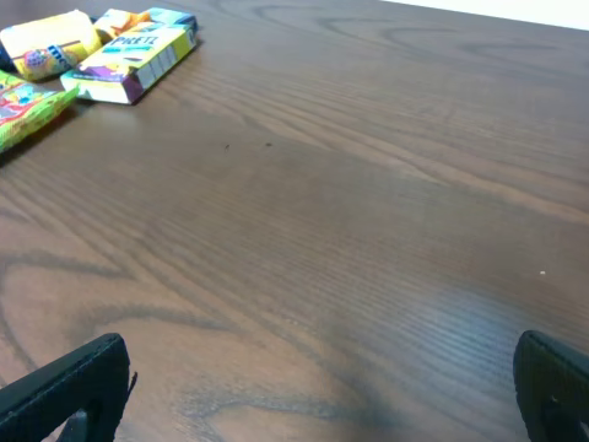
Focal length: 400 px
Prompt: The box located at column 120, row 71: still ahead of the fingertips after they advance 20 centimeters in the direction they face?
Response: Yes

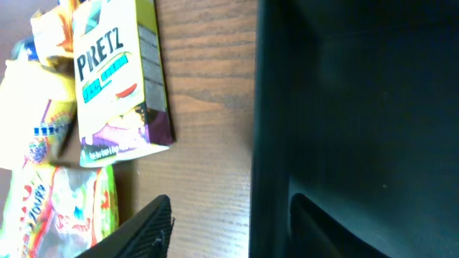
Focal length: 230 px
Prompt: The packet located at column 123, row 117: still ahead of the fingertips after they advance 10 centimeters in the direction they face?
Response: No

